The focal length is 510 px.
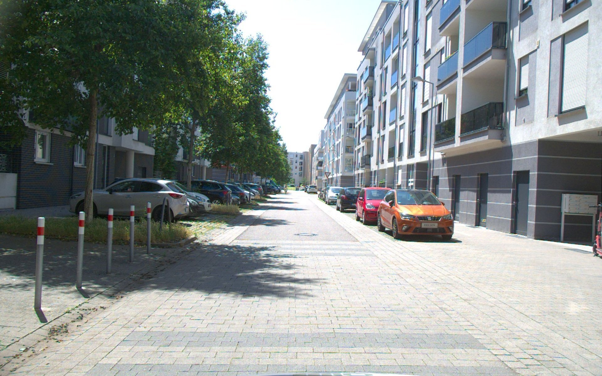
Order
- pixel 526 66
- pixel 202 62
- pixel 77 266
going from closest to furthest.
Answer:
pixel 77 266 < pixel 202 62 < pixel 526 66

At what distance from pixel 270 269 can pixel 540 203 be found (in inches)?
416

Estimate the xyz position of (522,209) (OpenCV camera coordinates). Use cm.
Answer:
(738, 81, 1724)

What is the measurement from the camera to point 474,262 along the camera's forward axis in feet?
34.7

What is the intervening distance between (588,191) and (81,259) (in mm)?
14833

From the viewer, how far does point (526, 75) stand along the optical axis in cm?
1730

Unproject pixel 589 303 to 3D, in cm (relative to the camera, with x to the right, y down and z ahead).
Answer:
(388, 154, 692)

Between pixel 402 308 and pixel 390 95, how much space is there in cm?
3657

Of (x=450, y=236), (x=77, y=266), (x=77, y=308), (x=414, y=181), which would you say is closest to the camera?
(x=77, y=308)

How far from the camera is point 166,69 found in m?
13.3

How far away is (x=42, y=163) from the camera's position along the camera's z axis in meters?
20.7

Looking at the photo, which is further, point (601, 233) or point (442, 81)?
point (442, 81)

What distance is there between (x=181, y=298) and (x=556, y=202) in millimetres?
13389

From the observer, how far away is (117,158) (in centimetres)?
3333

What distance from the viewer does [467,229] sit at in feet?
63.5

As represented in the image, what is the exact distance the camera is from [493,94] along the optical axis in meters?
22.0

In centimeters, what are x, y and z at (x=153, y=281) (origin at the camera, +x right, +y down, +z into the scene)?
(-242, 147, 806)

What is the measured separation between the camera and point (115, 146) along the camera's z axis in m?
28.7

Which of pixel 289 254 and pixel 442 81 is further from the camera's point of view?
pixel 442 81

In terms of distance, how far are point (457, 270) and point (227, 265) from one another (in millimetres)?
4324

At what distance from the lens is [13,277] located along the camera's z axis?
24.6 feet

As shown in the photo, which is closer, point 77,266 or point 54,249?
point 77,266

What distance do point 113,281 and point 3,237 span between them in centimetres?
534
